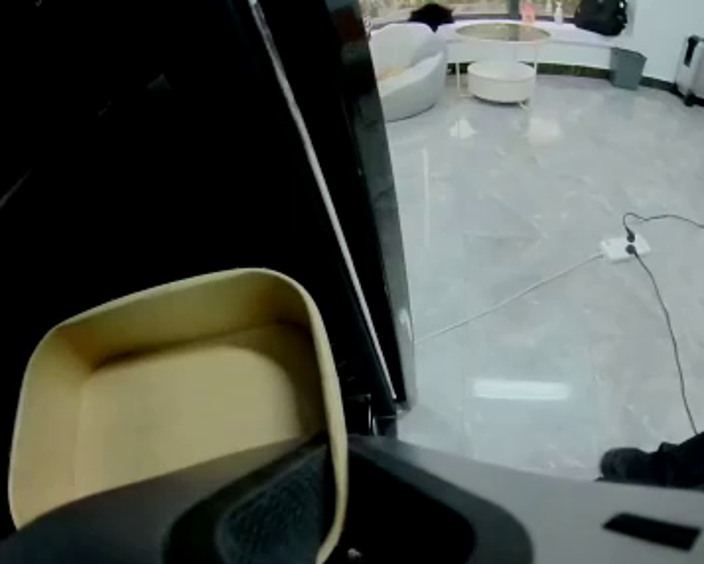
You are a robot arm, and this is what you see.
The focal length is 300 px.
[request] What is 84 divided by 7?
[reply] 84 divided by 7 is 12.
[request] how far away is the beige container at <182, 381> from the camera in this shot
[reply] 13.3 centimeters from the camera.
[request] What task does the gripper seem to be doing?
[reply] It seems to be holding or moving an empty beige container.
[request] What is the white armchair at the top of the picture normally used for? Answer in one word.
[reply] Sitting
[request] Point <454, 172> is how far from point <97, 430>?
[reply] Estimated: 160.9 centimeters.
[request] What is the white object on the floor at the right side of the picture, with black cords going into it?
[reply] It is a white power strip.
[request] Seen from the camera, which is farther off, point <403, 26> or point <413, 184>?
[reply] Probably point <403, 26>.
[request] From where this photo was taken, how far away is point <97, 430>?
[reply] It's about 11.9 centimeters away.
